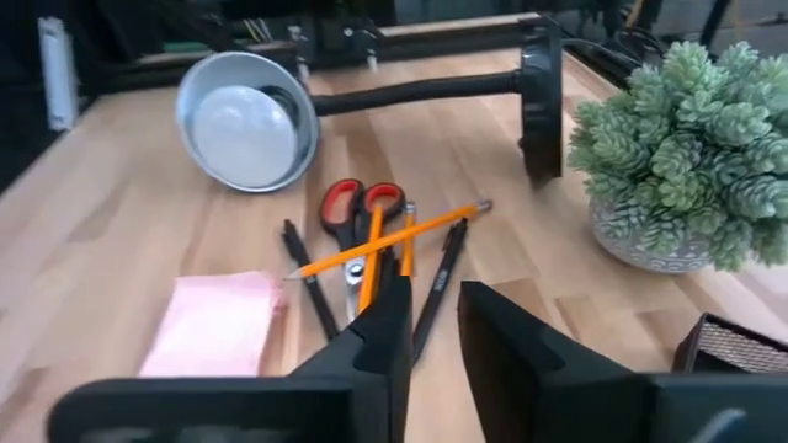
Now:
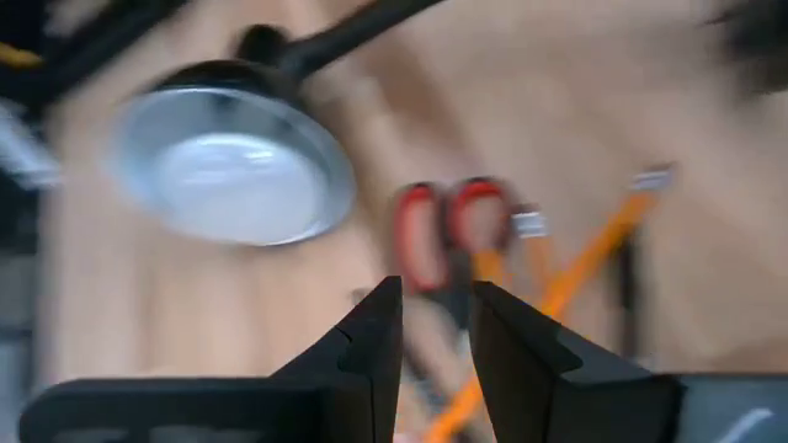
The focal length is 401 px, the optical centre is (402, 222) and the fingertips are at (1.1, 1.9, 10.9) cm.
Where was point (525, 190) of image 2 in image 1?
[410, 195]
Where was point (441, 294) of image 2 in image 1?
[341, 228]
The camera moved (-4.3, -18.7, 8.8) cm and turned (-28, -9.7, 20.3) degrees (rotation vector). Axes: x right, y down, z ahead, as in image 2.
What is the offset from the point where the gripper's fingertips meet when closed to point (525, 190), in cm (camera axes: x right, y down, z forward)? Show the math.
Same point in image 1: (410, 195)
Lens distortion: small
With the camera's turn undone = (410, 195) rotated by (28, 9.7, -20.3) degrees = (435, -40)
Disparity in y = -40 - 190 = -230 px
Pixels from centre = -40 - 222 = -262 px
Depth = (focal length * move down - pixels from centre * move ahead) / disparity = (401 * (-18.7) - (-262) * 8.8) / (-230) = (-7498.7 - (-2305.6)) / (-230) = -5193.1 / (-230) = 22.6 cm
Right of the camera = (x - centre x) * depth / focal length = (525 - 402) * 22.6 / 401 = 6.9 cm
Down from the camera = (y - centre y) * depth / focal length = (190 - 222) * 22.6 / 401 = -1.8 cm
From the fingertips = (right, down, depth) - fingertips = (6.9, -1.8, 22.6) - (1.1, 1.9, 10.9) = (5.8, -3.7, 11.7) cm
Would closing now pinch that exact spot? no
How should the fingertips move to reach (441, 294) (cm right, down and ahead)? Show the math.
Same point in image 1: (341, 228)
Lens distortion: small
With the camera's turn undone = (341, 228) rotated by (28, 9.7, -20.3) degrees = (375, 33)
Disparity in y = 33 - 294 = -261 px
Pixels from centre = 33 - 222 = -189 px
Depth = (focal length * move down - pixels from centre * move ahead) / disparity = (401 * (-18.7) - (-189) * 8.8) / (-261) = (-7498.7 - (-1663.2)) / (-261) = -5835.5 / (-261) = 22.4 cm
Right of the camera = (x - centre x) * depth / focal length = (441 - 402) * 22.4 / 401 = 2.2 cm
Down from the camera = (y - centre y) * depth / focal length = (294 - 222) * 22.4 / 401 = 4.0 cm
From the fingertips = (right, down, depth) - fingertips = (2.2, 4.0, 22.4) - (1.1, 1.9, 10.9) = (1.1, 2.1, 11.5) cm
Would closing now pinch that exact spot? no
